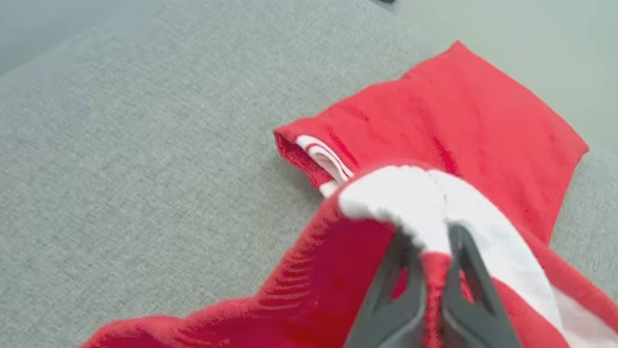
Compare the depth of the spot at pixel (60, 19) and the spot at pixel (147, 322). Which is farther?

The spot at pixel (60, 19) sits farther back.

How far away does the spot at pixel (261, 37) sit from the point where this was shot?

The camera is 0.357 metres from the spot at pixel (261, 37).

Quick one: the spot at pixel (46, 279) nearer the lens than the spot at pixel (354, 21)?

Yes

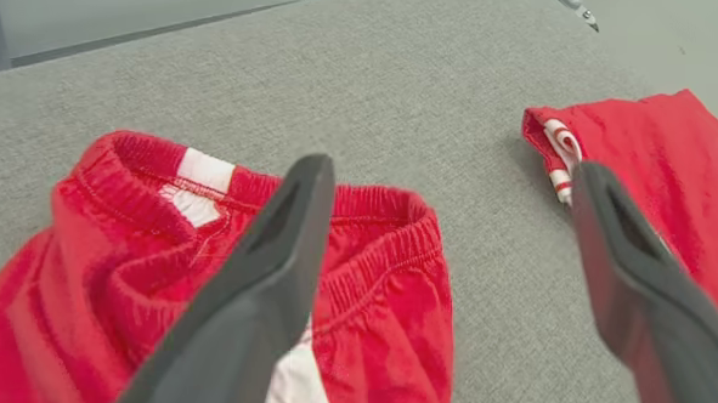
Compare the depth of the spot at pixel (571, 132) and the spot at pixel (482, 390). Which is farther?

The spot at pixel (571, 132) sits farther back.

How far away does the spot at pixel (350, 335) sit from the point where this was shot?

The camera is 0.192 metres from the spot at pixel (350, 335).

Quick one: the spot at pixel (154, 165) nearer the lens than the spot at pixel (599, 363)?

Yes

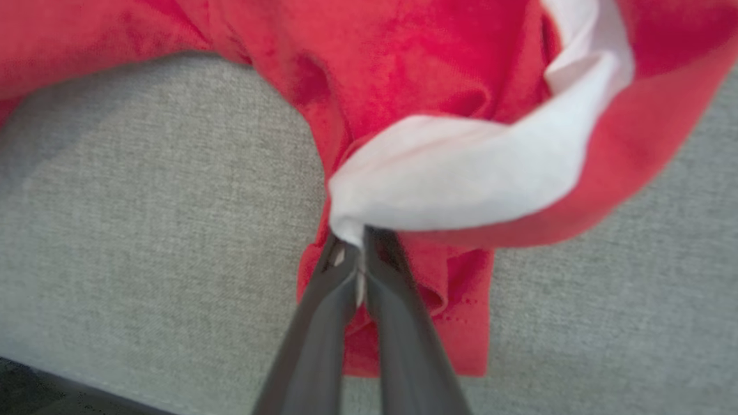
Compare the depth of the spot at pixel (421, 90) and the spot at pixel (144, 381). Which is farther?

The spot at pixel (144, 381) sits farther back.

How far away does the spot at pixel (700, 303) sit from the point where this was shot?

The camera is 0.090 metres from the spot at pixel (700, 303).

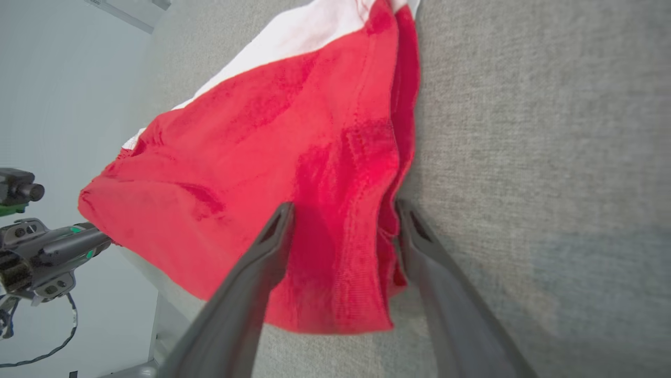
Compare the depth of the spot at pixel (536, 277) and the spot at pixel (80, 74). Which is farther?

The spot at pixel (80, 74) sits farther back.

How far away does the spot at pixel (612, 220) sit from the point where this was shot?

The camera is 0.065 metres from the spot at pixel (612, 220).

